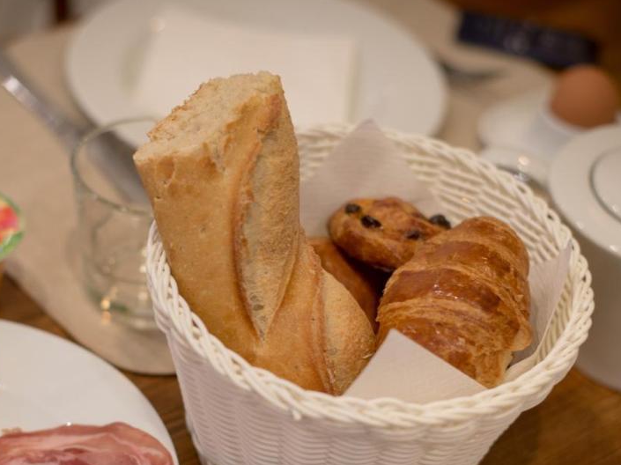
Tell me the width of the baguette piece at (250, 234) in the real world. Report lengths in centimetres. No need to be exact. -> For the baguette piece at (250, 234), the width is 6 cm.
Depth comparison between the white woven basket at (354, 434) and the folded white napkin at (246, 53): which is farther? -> Between the folded white napkin at (246, 53) and the white woven basket at (354, 434), the one that lies farther from the camera is the folded white napkin.
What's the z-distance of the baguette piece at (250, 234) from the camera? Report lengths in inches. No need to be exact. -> The distance between the lens and the baguette piece at (250, 234) is 28 in.
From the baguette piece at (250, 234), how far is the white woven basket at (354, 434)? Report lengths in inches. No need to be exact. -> From the baguette piece at (250, 234) to the white woven basket at (354, 434) it is 4 in.
